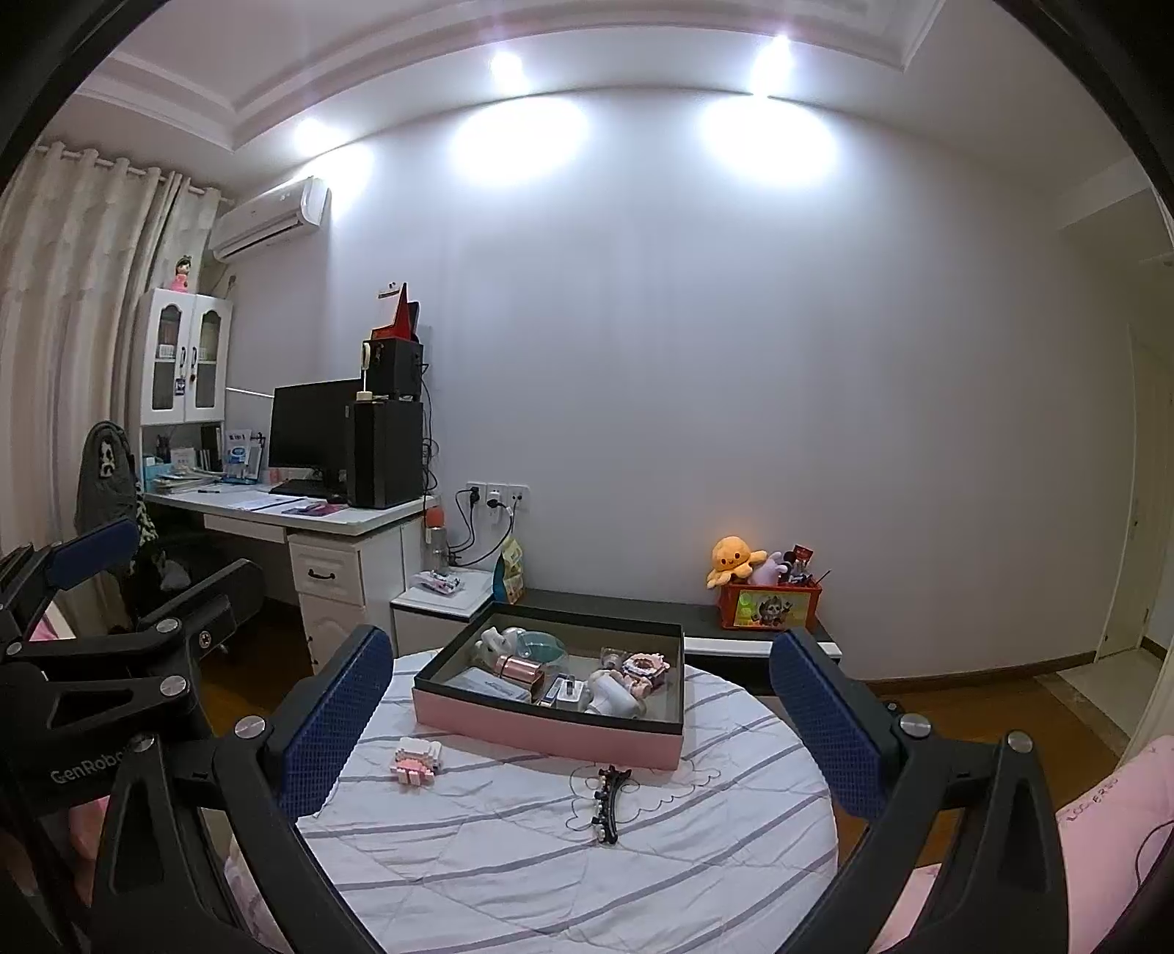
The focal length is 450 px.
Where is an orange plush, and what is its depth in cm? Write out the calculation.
Location: (735, 558)
Endpoints: (723, 585), (746, 542)
Span in pixels = sqrt((746 - 723)^2 + (585 - 542)^2) = 49 px
Actual span ≈ 15.5 cm
Distance from the camera = focal length * actual span / span in pixels = 450 * 15.5 / 49 = 142.3 cm
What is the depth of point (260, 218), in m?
1.514
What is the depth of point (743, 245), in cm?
136.7
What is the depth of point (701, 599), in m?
1.579
